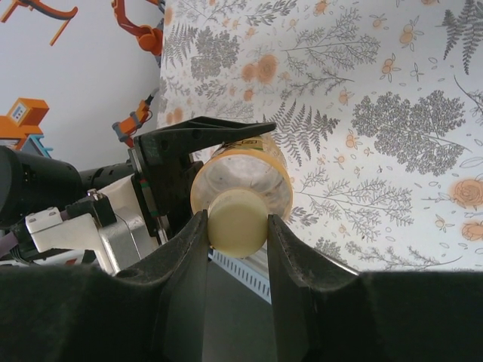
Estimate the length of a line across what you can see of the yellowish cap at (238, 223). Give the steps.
True size ≈ 3.3 cm
Opposite edges: (238, 188), (238, 257)
Apparent size = 257 − 188 = 69 px
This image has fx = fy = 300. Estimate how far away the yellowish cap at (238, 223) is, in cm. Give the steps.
Depth = focal length × true size / apparent size = 300 × 3.3 / 69 = 14.3 cm
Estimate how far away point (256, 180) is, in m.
0.168
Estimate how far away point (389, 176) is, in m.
0.354
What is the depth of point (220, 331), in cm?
62.4
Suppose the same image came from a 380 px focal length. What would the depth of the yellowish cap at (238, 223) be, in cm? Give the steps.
Depth = focal length × true size / apparent size = 380 × 3.3 / 69 = 18.2 cm
